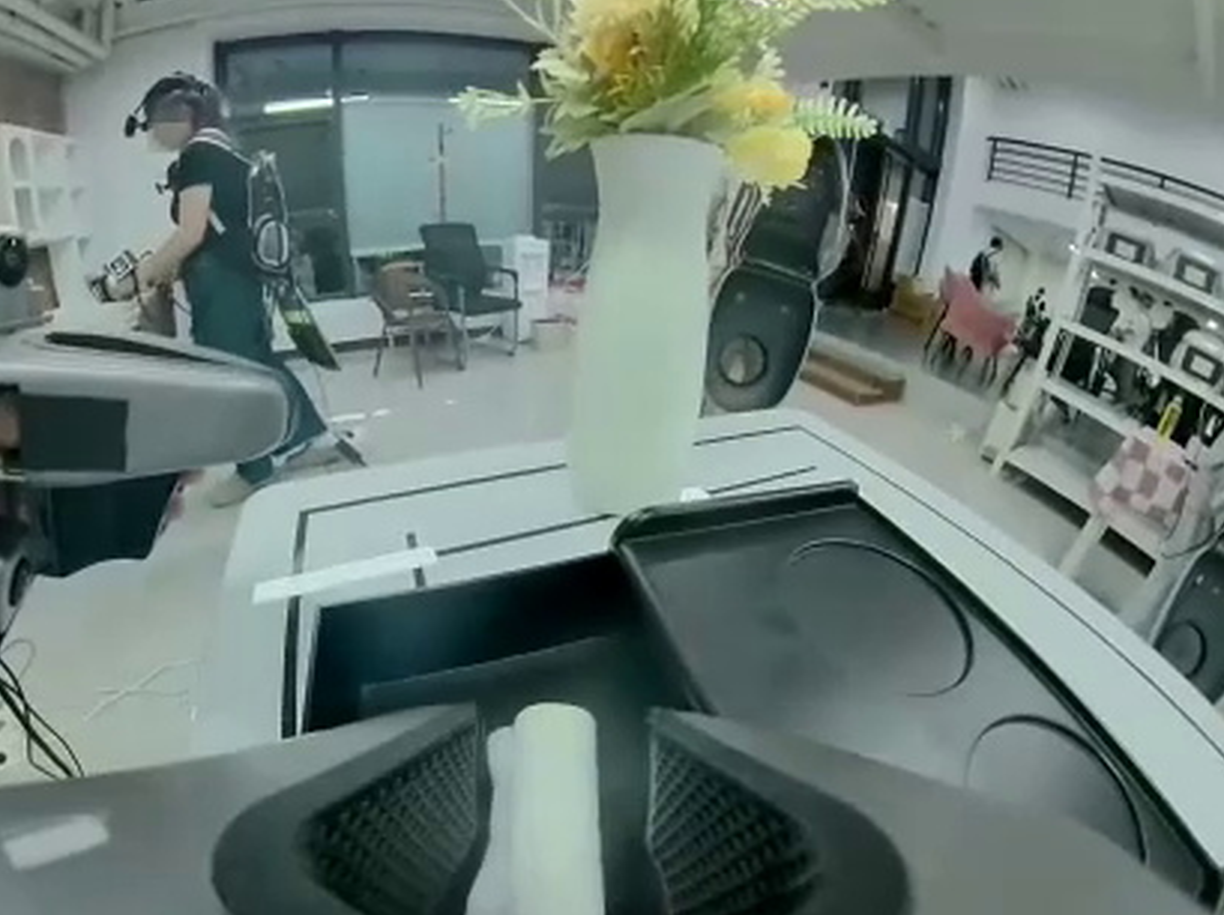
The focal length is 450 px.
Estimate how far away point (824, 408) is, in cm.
280.1
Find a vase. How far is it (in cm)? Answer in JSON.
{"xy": [647, 282], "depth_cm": 24.0}
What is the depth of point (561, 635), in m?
0.210
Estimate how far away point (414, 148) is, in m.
2.948
